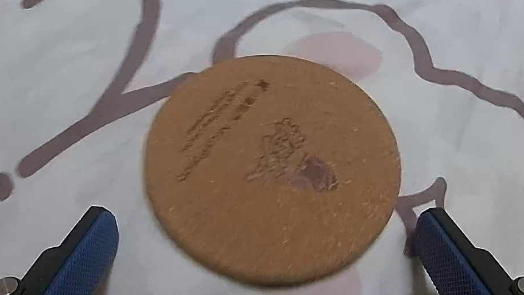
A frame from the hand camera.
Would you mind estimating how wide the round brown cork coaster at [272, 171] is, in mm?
94 millimeters

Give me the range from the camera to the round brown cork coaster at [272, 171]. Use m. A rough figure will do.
0.12 meters

